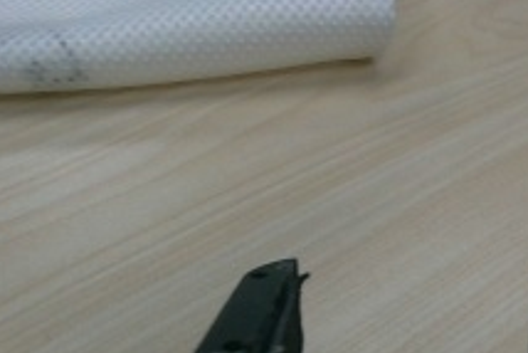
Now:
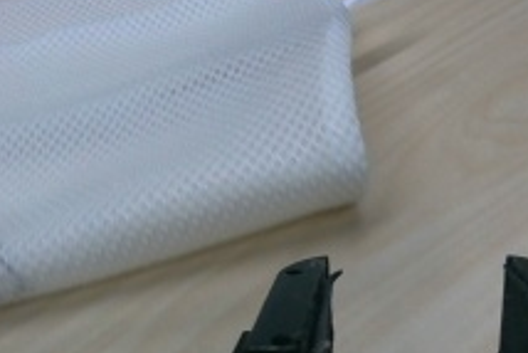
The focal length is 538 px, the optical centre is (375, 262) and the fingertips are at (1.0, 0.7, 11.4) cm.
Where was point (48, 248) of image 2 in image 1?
[107, 40]
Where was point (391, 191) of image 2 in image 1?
[406, 58]
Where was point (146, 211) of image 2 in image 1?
[199, 22]
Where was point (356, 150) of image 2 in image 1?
[387, 0]
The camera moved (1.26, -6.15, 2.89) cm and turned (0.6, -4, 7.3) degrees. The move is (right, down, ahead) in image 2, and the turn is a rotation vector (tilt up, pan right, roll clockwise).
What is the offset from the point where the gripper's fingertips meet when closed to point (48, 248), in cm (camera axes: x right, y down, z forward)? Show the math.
Same point in image 1: (107, 40)
Lens distortion: small
With the camera's turn undone = (107, 40) rotated by (-0.6, 4, -7.3) degrees = (129, 86)
Parallax in y = 86 - 248 = -162 px
Pixels from centre = 86 - 262 = -176 px
Depth = (focal length · move down - pixels from centre · move ahead) / parallax = (538 · (-6.15) - (-176) · 2.89) / (-162) = (-3308.7 - (-508.64)) / (-162) = -2800.06 / (-162) = 17.3 cm
Right of the camera = (x - centre x) · depth / focal length = (48 - 375) · 17.3 / 538 = -10.5 cm
Down from the camera = (y - centre y) · depth / focal length = (248 - 262) · 17.3 / 538 = -0.5 cm
Offset = (right, down, depth) - fingertips = (-10.5, -0.5, 17.3) - (1.0, 0.7, 11.4) = (-11.5, -1.2, 5.9) cm
If I closed now, would that point be between the fingertips? no
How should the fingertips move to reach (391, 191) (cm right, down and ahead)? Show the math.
Same point in image 1: (406, 58)
Lens distortion: small
With the camera's turn undone = (406, 58) rotated by (-0.6, 4, -7.3) degrees = (418, 59)
Parallax in y = 59 - 191 = -132 px
Pixels from centre = 59 - 262 = -203 px
Depth = (focal length · move down - pixels from centre · move ahead) / parallax = (538 · (-6.15) - (-203) · 2.89) / (-132) = (-3308.7 - (-586.67)) / (-132) = -2722.03 / (-132) = 20.6 cm
Right of the camera = (x - centre x) · depth / focal length = (391 - 375) · 20.6 / 538 = 0.6 cm
Down from the camera = (y - centre y) · depth / focal length = (191 - 262) · 20.6 / 538 = -2.7 cm
Offset = (right, down, depth) - fingertips = (0.6, -2.7, 20.6) - (1.0, 0.7, 11.4) = (-0.4, -3.4, 9.2) cm
If I closed now, would that point be between the fingertips? no
